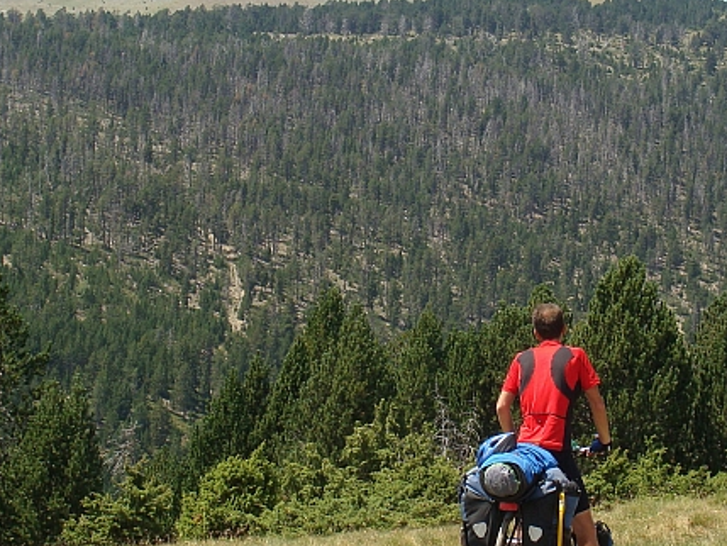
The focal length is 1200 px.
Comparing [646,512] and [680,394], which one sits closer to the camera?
[646,512]

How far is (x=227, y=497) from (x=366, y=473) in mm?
11311

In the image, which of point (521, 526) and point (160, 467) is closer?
point (521, 526)

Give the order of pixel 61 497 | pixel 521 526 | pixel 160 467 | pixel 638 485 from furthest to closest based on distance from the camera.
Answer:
pixel 160 467 > pixel 61 497 > pixel 638 485 > pixel 521 526

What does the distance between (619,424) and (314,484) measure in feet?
35.7

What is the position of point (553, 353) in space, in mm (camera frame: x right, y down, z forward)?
(1641, 696, 10290)

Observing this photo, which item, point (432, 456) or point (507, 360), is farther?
point (507, 360)

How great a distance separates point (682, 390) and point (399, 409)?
738 inches

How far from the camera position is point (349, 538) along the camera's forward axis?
20653mm

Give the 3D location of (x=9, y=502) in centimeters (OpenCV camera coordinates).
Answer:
(-1389, 901, 4795)

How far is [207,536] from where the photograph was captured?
87.7 ft

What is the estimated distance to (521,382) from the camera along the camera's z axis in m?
10.4

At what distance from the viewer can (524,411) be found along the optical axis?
34.4ft

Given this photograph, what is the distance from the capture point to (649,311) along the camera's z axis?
40717 mm

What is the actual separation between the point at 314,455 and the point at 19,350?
43.8 feet

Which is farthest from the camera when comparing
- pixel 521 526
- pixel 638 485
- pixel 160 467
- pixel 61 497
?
pixel 160 467

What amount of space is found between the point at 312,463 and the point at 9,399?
12793 mm

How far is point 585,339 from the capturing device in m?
40.7

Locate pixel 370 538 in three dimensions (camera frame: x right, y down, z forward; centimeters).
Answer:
(12, 442, 2009)

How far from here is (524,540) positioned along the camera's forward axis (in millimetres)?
9990

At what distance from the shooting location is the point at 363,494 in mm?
30479

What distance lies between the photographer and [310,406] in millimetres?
56635

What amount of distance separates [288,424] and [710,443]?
2142cm
